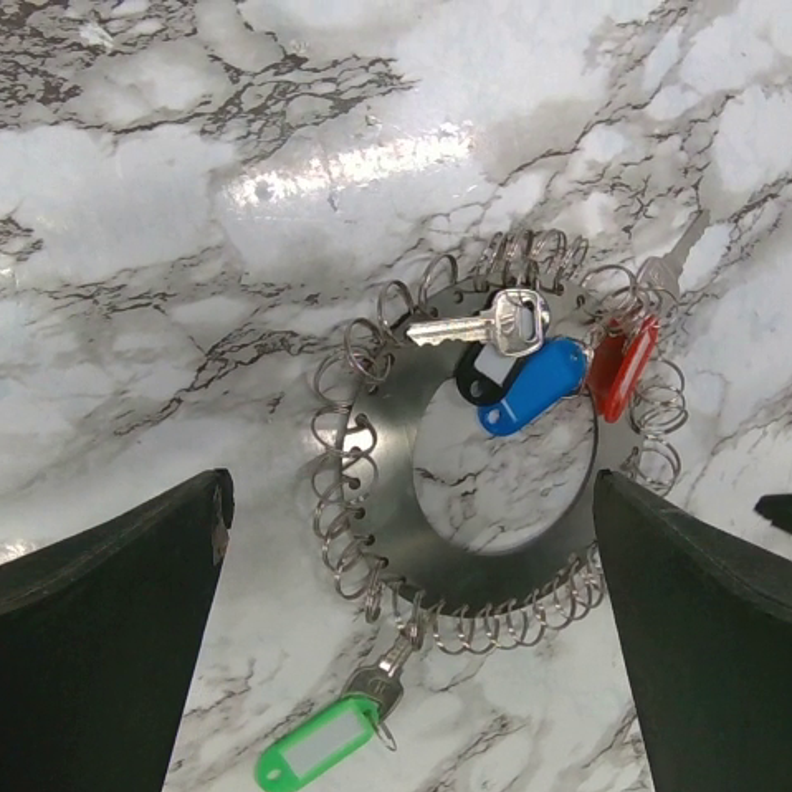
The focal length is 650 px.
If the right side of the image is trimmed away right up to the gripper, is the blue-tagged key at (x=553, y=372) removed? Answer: yes
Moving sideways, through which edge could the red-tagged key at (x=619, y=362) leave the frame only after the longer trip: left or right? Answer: left
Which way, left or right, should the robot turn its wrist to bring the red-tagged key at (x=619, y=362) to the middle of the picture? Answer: right
